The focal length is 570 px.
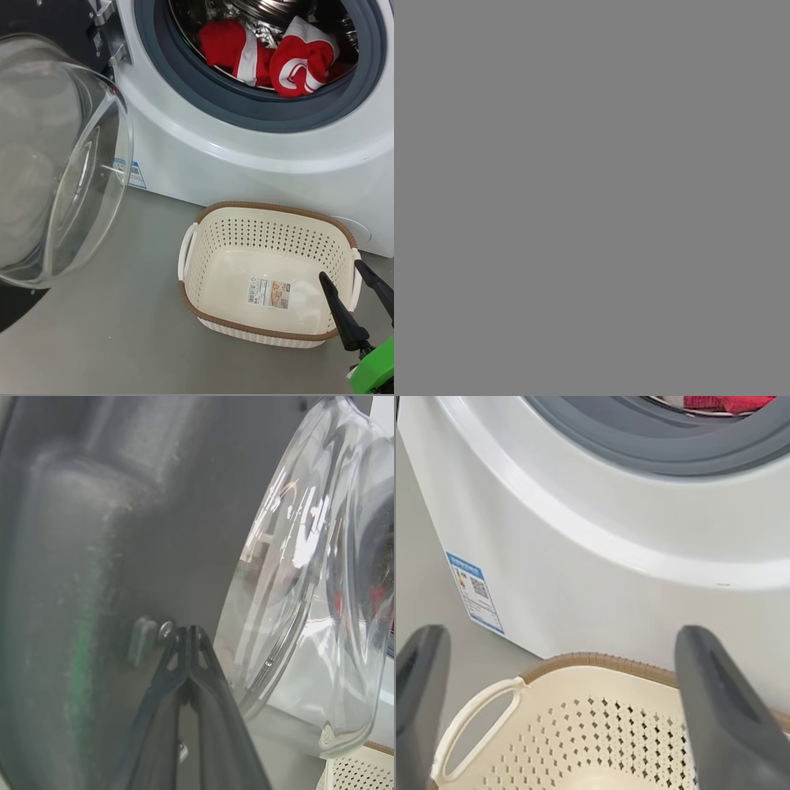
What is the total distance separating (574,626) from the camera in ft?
1.809

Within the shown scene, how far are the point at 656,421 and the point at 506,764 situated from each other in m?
0.297

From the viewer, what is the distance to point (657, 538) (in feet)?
1.406

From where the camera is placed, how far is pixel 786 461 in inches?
12.88

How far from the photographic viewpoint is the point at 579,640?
22.15 inches

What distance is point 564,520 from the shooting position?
0.471m

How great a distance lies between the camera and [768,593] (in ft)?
1.211

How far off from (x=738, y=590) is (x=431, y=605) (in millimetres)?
499

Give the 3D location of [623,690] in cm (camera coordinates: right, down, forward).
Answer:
(2.4, 8.2, 48.7)

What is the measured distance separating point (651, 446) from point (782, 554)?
0.109 meters

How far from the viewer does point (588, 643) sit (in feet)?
1.815

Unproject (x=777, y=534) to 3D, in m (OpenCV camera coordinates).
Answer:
(0.112, -0.036, 0.358)

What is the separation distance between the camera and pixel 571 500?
46.7 cm

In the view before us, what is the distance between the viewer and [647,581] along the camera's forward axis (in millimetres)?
439

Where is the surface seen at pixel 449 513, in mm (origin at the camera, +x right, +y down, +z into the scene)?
(-151, -83, 580)
